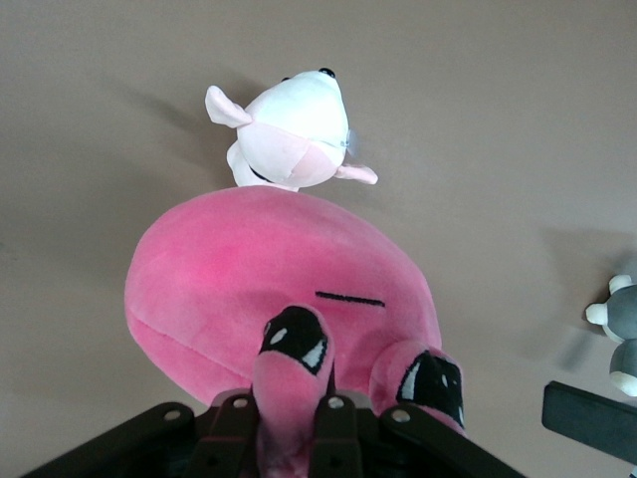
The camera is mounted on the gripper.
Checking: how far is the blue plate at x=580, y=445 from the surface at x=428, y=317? I'd need a view that shows the blue plate, and this one doesn't.
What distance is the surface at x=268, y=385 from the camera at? Approximately 0.118 meters
